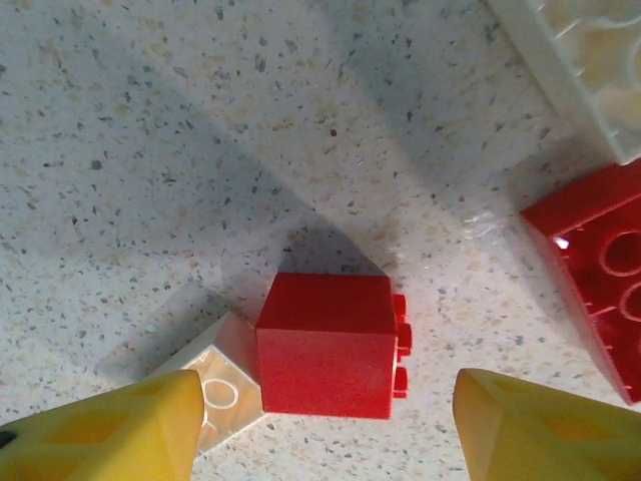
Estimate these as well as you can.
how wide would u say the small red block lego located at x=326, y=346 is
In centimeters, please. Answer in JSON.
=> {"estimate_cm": 3.8}
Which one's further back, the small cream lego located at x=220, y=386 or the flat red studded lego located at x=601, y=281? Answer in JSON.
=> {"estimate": "small cream lego"}
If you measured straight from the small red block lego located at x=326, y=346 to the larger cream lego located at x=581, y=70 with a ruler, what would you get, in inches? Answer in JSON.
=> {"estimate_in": 3.5}
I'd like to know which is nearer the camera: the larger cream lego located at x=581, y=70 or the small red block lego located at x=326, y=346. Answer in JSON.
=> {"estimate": "larger cream lego"}
